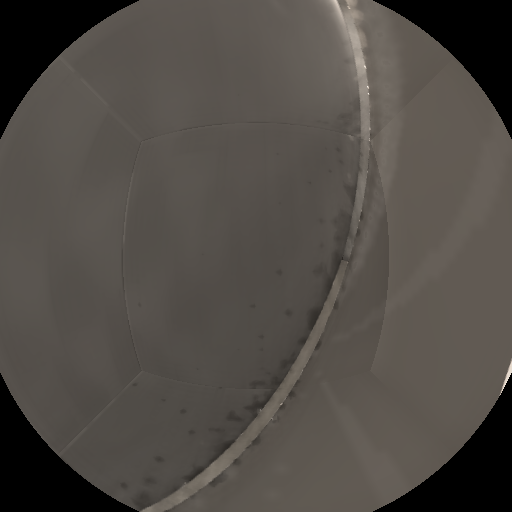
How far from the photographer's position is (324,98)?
4.14 inches

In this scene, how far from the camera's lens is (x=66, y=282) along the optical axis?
2.0 cm

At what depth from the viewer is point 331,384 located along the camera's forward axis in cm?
5.7

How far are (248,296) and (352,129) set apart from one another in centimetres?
50.4

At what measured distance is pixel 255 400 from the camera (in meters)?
0.26

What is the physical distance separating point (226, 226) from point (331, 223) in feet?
0.83

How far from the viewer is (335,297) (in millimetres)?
1018

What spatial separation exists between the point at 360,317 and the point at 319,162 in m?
0.13

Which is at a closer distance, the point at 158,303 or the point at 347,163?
the point at 158,303

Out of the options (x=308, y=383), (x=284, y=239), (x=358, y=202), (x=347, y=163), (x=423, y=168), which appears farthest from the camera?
(x=358, y=202)

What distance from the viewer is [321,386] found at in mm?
75

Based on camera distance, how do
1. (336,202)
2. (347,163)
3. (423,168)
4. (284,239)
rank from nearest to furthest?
(423,168) → (284,239) → (336,202) → (347,163)

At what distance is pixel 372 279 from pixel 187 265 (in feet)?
0.29

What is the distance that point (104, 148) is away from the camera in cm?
2.0

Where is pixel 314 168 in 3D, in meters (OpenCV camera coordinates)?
(0.049, -0.073, 0.123)

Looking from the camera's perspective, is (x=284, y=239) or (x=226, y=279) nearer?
(x=226, y=279)

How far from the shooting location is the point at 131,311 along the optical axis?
0.120ft

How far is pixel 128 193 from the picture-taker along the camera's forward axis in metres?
0.03

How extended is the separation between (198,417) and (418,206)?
7.00 inches

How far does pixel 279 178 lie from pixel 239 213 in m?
0.04

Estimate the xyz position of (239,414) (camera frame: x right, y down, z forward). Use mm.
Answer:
(-28, 272, 200)

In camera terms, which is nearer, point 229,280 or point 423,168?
point 423,168

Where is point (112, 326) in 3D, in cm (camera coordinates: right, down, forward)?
(-3.9, 1.9, 3.2)
